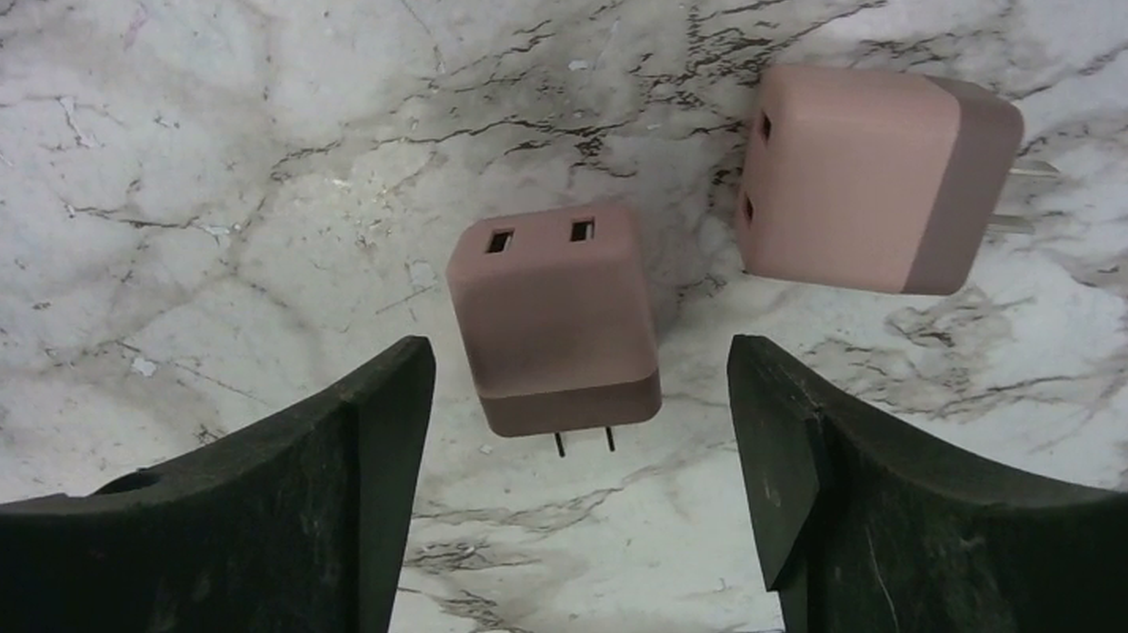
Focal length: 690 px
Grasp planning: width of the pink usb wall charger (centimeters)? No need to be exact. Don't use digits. Four centimetres
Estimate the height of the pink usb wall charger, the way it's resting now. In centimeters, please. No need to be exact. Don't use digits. Three centimetres
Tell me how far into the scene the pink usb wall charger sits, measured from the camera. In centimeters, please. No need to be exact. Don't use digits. Fourteen centimetres
